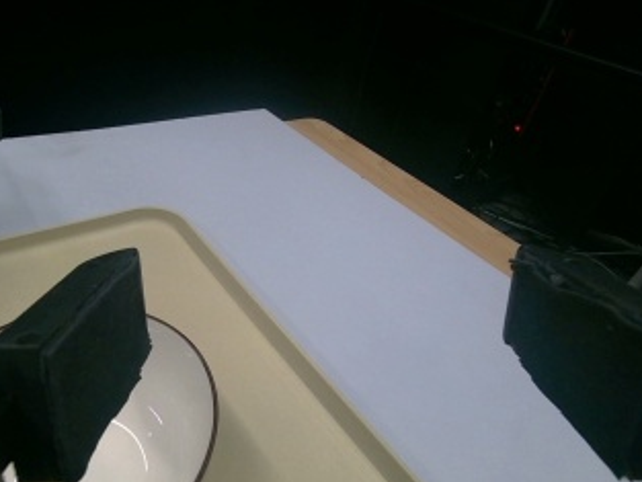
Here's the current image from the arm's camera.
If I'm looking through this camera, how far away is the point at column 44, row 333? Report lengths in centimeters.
~5.9 centimeters
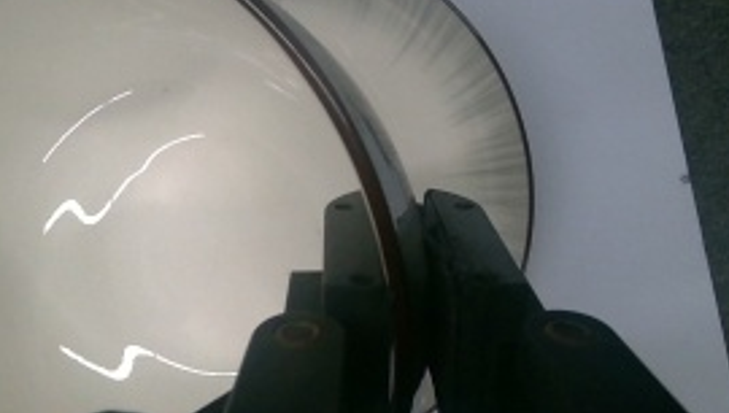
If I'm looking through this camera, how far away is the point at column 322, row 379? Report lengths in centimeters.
~6.1 centimeters
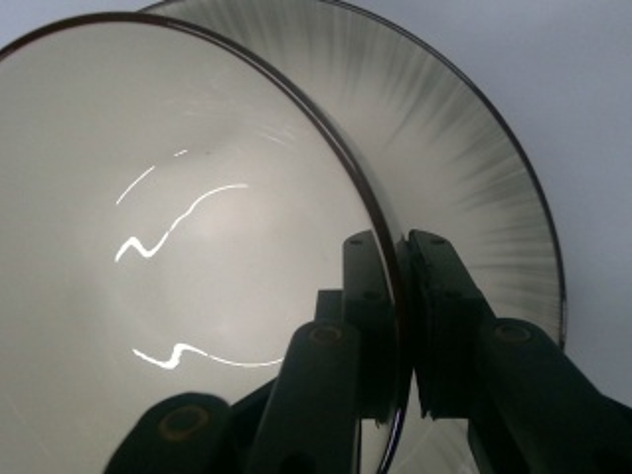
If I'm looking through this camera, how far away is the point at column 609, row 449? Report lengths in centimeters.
~4.4 centimeters
